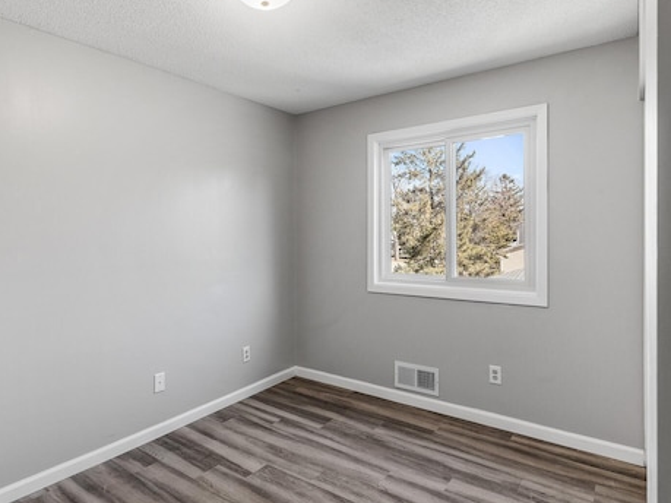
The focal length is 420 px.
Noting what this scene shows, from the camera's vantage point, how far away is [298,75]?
2919 mm

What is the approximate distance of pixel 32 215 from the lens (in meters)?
2.10

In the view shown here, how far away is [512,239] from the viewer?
304 cm

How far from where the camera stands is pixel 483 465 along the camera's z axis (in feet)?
8.33

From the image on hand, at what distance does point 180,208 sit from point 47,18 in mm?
1318

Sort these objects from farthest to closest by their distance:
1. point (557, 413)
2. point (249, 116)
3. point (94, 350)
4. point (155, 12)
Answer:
point (249, 116)
point (557, 413)
point (94, 350)
point (155, 12)

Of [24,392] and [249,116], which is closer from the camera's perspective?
[24,392]

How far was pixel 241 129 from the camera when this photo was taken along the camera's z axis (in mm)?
3381

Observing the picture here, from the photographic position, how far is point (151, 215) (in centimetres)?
269

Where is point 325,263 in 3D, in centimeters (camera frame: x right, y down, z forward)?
(-11, 11, 379)

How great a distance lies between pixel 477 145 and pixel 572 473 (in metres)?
2.15

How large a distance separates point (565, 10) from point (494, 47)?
0.45m

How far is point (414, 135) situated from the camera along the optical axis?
10.8 ft

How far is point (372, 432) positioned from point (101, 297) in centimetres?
198

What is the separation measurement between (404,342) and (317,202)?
4.71 ft

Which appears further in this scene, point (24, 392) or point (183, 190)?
point (183, 190)

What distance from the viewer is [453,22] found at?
7.41 feet

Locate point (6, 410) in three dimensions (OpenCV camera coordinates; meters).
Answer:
(-1.70, 0.82, 2.01)

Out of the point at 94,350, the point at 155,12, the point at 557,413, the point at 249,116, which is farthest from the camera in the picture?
the point at 249,116

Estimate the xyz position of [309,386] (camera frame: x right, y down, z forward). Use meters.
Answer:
(-0.25, 1.20, 3.72)

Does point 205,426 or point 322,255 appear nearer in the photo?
point 205,426

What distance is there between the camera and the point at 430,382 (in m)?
3.28

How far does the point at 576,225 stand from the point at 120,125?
2917 mm
